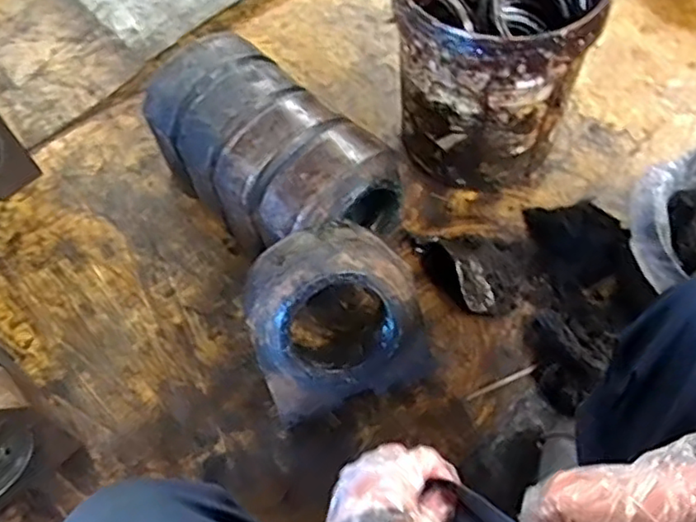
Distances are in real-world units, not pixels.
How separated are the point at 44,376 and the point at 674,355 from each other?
0.898 m

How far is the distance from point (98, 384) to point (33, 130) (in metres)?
0.590

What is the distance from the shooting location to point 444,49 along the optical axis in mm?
904

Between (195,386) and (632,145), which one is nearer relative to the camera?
(195,386)

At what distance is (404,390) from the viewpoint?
3.172 feet

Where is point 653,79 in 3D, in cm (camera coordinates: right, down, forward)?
(65.6, -39.0, 138.7)

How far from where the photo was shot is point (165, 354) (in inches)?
40.39

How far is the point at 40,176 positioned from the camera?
4.017 ft

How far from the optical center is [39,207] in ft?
3.906

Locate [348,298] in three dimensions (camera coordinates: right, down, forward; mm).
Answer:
(0, 61, 1055)

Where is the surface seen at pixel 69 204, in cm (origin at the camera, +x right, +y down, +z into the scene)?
(-51.4, -10.4, 119.1)

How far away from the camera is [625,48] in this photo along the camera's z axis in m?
1.437

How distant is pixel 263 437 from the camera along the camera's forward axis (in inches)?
37.29

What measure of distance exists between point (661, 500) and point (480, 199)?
0.809 metres

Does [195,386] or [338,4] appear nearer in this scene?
[195,386]

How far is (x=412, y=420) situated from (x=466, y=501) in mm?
530

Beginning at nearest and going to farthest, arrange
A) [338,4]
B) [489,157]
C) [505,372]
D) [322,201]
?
[322,201], [505,372], [489,157], [338,4]

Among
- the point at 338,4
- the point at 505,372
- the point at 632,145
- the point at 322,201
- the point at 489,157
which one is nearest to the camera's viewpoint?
the point at 322,201

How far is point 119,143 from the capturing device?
126.3 centimetres

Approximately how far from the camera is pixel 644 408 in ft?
1.755

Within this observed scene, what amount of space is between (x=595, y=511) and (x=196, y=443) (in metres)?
0.667

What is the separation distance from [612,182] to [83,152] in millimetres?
1005
